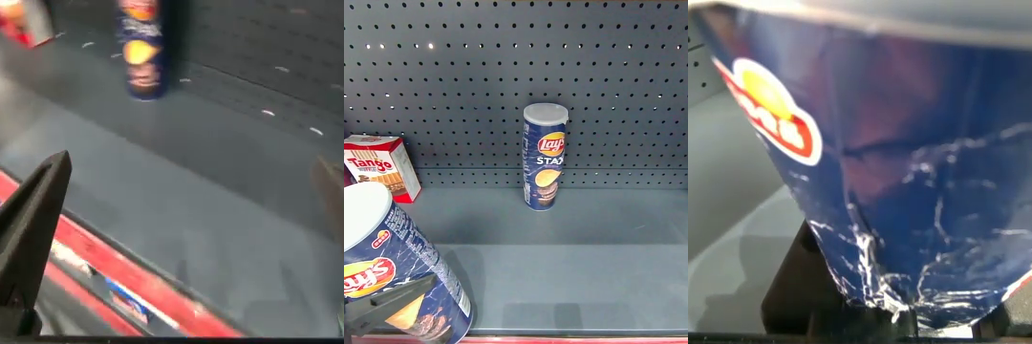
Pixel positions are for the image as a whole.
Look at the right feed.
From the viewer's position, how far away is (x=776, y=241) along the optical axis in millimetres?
239

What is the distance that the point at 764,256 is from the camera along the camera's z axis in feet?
0.755

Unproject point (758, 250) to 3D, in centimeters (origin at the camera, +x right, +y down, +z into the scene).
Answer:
(-7.4, 5.7, 23.3)

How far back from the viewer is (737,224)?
24.6cm

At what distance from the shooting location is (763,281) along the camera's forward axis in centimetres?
21.8

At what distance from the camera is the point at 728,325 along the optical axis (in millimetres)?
197

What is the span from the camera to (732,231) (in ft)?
0.792

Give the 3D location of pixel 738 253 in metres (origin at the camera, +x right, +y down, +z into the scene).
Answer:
(-0.088, 0.059, 0.230)

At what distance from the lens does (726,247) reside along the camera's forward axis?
232 mm

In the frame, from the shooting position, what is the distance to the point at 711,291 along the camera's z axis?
0.211 m
